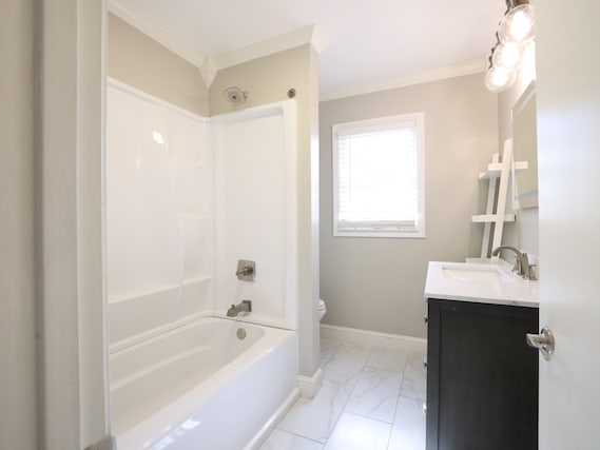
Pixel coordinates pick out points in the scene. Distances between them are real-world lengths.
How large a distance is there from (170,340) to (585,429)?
6.47ft

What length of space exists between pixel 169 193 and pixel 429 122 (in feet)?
7.22

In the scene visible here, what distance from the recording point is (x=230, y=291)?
2108 mm

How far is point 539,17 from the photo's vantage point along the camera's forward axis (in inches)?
27.9

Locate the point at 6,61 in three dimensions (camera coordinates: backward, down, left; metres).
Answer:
(-0.26, -0.16, 0.28)

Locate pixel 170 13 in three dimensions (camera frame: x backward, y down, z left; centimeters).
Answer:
(-167, -133, 81)

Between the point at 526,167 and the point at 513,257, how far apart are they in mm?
644

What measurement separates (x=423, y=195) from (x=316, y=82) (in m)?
1.30

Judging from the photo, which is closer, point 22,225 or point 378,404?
point 22,225

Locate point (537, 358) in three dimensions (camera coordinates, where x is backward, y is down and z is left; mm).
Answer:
(-969, 496, -880)

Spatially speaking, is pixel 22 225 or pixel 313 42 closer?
pixel 22 225

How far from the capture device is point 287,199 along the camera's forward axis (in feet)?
6.03

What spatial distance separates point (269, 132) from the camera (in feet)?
6.37

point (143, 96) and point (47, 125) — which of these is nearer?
point (47, 125)

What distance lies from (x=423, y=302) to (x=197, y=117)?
243 centimetres

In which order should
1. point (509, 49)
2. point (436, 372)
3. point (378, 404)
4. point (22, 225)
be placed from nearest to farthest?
1. point (22, 225)
2. point (436, 372)
3. point (509, 49)
4. point (378, 404)

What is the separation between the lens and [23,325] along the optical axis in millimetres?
270

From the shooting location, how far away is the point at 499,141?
209 centimetres

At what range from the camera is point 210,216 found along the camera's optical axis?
2.12 meters

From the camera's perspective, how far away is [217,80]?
7.04 ft

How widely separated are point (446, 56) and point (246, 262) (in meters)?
2.26

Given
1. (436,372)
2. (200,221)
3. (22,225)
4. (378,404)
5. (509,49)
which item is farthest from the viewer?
(200,221)

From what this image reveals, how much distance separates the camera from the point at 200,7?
162 centimetres
